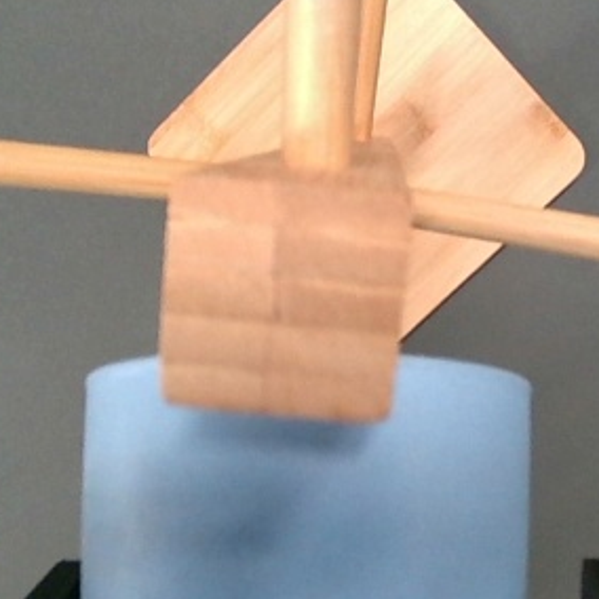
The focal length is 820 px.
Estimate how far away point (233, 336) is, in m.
0.08
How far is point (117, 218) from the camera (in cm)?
42.4
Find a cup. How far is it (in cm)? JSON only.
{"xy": [304, 587], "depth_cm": 11.9}
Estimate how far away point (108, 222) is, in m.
0.42
